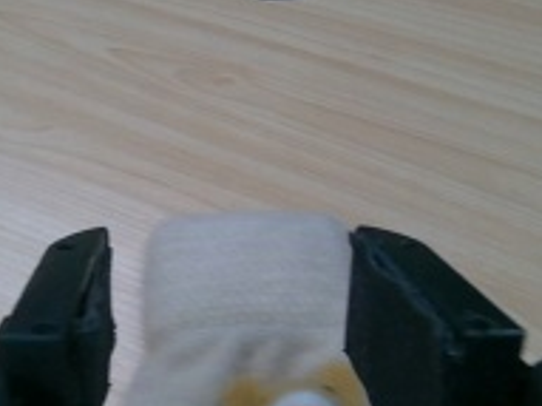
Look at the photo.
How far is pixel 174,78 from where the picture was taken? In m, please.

0.296 m.

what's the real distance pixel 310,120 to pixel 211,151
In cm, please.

4.9 cm.

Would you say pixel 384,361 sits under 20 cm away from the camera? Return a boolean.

True

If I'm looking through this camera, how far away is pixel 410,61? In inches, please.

12.5 in.

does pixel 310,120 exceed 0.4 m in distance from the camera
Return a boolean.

False

